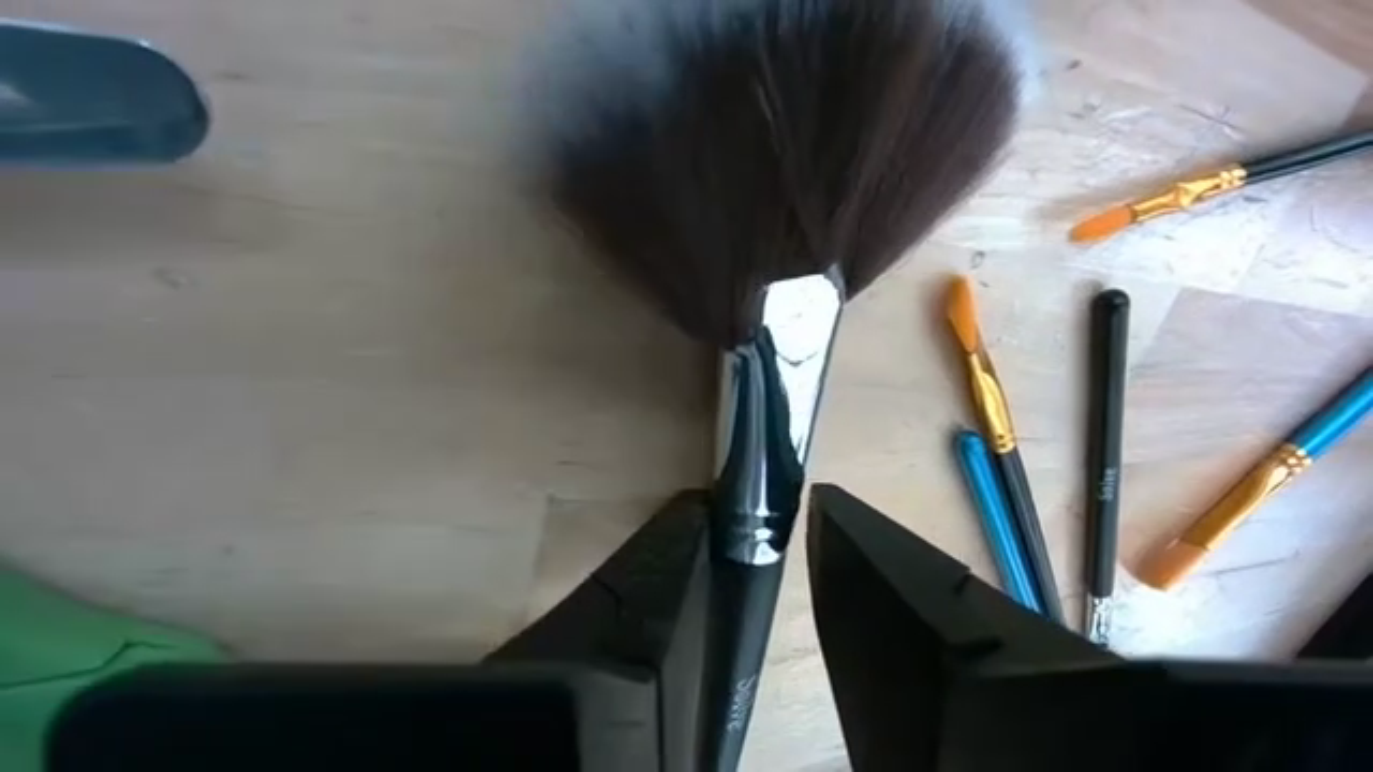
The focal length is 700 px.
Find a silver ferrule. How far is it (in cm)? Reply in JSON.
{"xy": [775, 367], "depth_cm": 8.7}
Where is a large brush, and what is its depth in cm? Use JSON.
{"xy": [779, 129], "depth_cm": 7.8}
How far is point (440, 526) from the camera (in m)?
0.089
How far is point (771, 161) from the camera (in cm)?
7.8
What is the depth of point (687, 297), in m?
0.085
